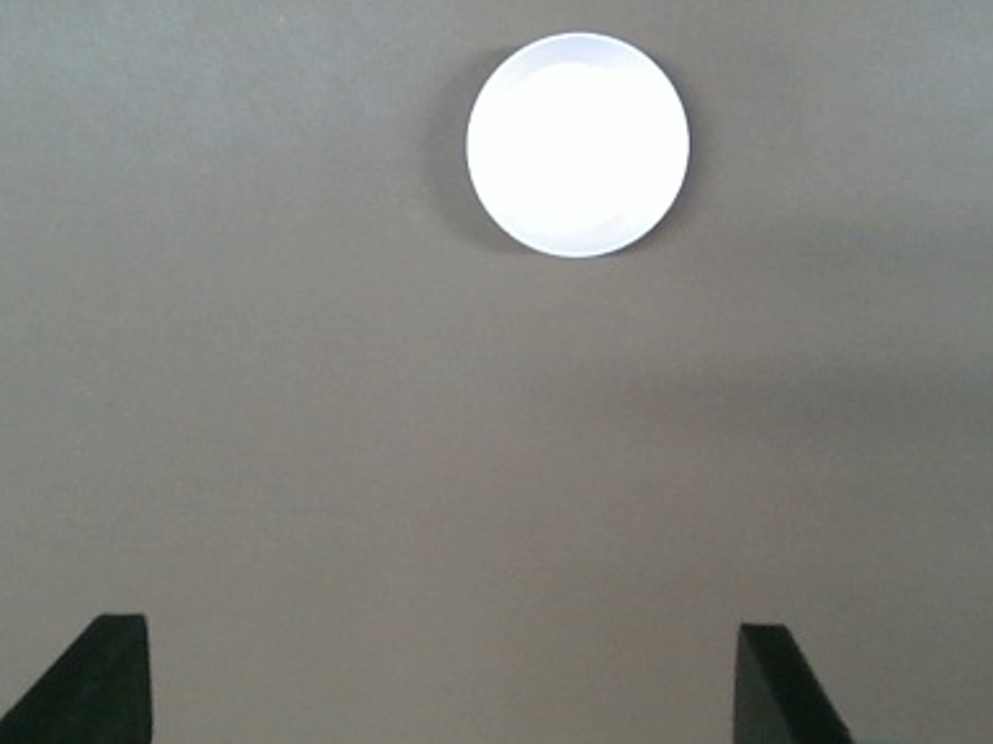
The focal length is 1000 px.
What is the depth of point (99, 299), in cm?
60.3
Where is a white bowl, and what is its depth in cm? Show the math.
Position in the image: (577, 145)
Opposite edges: (498, 225), (658, 65)
Span in pixels = sqrt((658 - 498)^2 + (225 - 65)^2) = 226 px
Real span: about 12.5 cm
Distance from the camera = focal length * real span / span in pixels = 1000 * 12.5 / 226 = 55.3 cm
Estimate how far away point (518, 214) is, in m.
0.571
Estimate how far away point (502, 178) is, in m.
0.569
